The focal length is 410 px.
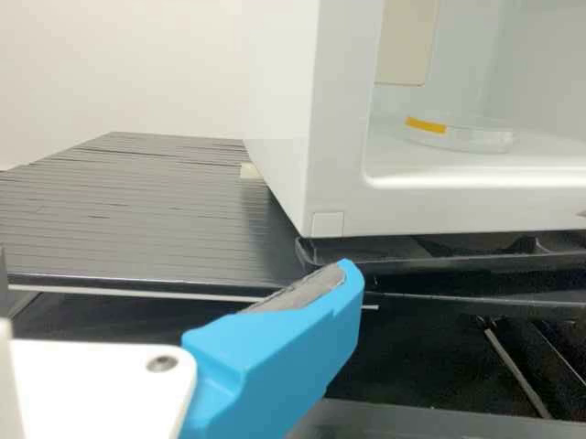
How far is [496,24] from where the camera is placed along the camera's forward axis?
43.0 cm

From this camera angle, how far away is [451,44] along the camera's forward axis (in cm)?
43.1

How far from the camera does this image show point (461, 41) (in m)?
0.431

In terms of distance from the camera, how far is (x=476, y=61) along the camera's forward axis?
1.443ft

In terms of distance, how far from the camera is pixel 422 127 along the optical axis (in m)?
0.312

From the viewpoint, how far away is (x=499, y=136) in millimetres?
296

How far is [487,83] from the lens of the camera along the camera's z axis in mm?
448
